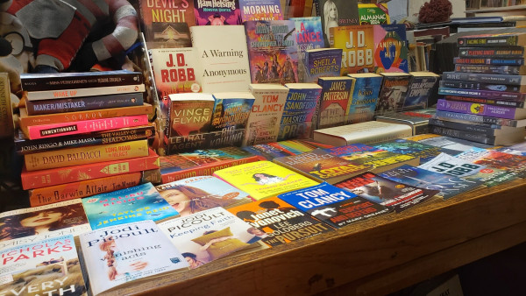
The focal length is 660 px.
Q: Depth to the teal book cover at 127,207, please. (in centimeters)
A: 113.5 centimeters
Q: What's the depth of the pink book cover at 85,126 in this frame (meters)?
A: 1.145 meters
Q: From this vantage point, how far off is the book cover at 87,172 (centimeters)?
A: 116.0 centimeters
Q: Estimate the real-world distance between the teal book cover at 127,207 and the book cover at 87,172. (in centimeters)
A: 10.0 centimeters
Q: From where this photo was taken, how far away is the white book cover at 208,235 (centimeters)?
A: 103.4 centimeters
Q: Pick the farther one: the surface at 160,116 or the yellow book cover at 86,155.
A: The surface at 160,116
